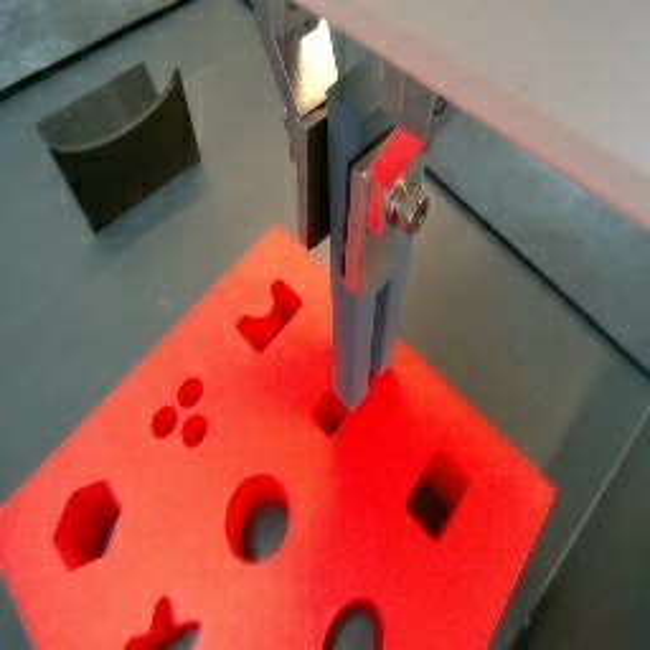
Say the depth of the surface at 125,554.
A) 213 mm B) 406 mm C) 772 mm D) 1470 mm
A) 213 mm
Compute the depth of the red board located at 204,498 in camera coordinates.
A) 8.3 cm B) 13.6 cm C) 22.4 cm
C) 22.4 cm
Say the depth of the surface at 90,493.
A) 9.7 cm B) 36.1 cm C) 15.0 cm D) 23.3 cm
D) 23.3 cm
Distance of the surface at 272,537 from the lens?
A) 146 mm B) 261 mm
B) 261 mm
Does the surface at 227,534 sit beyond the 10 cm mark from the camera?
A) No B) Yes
B) Yes
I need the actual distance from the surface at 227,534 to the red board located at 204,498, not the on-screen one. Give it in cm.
2.0 cm.
